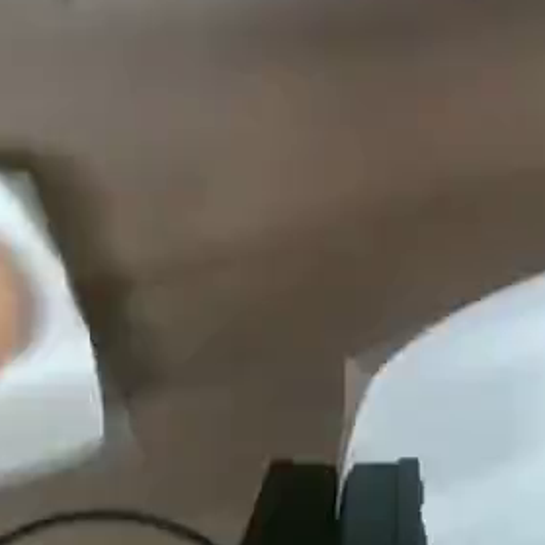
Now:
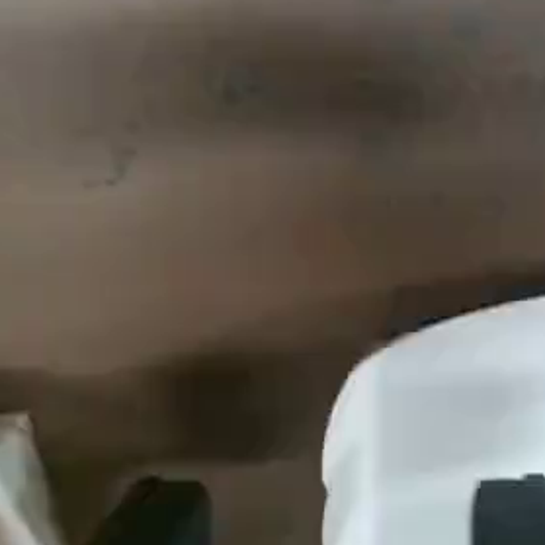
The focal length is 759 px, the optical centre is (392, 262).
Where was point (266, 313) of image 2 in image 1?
[182, 93]
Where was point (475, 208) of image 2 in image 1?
[322, 2]
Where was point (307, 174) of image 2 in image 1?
out of view
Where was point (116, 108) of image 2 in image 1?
out of view
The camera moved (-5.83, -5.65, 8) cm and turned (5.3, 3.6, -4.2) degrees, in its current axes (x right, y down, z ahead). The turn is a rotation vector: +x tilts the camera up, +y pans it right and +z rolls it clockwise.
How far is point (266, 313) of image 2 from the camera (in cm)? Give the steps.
In image 1: (182, 93)
Lens distortion: small
With the camera's turn undone = (182, 93) rotated by (-5.3, -3.6, 4.2) degrees = (144, 146)
Disparity in y = 146 - 313 = -167 px
Pixels from centre = 146 - 262 = -116 px
Depth = (focal length * move down - pixels from centre * move ahead) / disparity = (759 * (-5.65) - (-116) * 8) / (-167) = (-4288.35 - (-928)) / (-167) = -3360.35 / (-167) = 20.1 cm
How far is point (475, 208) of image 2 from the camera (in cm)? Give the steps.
In image 1: (322, 2)
Lens distortion: small
With the camera's turn undone = (322, 2) rotated by (-5.3, -3.6, 4.2) degrees = (293, 71)
Disparity in x = 293 - 475 = -182 px
Pixels from centre = 293 - 392 = -99 px
Depth = (focal length * move right - pixels from centre * move ahead) / disparity = (759 * (-5.83) - (-99) * 8) / (-182) = (-4424.97 - (-792)) / (-182) = -3632.97 / (-182) = 20.0 cm
